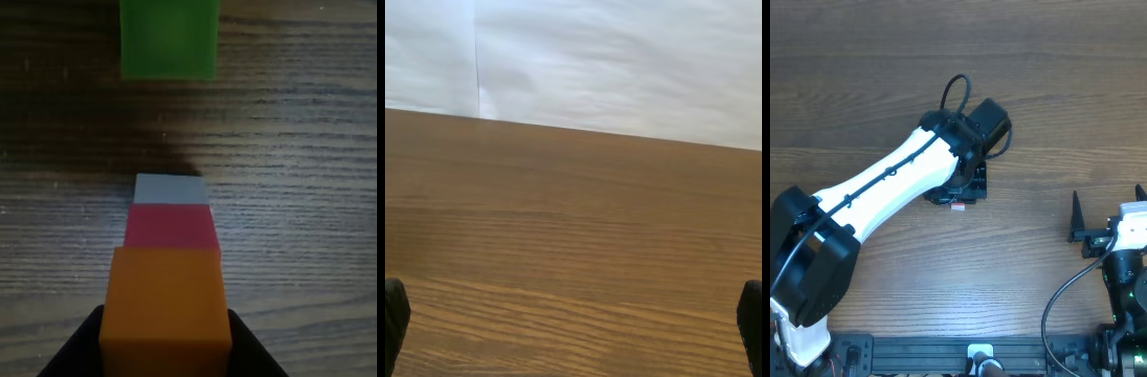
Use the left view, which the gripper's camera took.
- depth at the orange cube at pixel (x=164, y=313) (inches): 3.1
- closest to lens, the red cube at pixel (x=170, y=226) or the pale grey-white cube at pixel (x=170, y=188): red cube
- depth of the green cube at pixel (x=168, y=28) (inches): 4.0
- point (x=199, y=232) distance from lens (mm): 111
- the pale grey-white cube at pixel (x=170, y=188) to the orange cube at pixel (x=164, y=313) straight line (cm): 6.0
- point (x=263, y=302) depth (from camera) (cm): 17.3
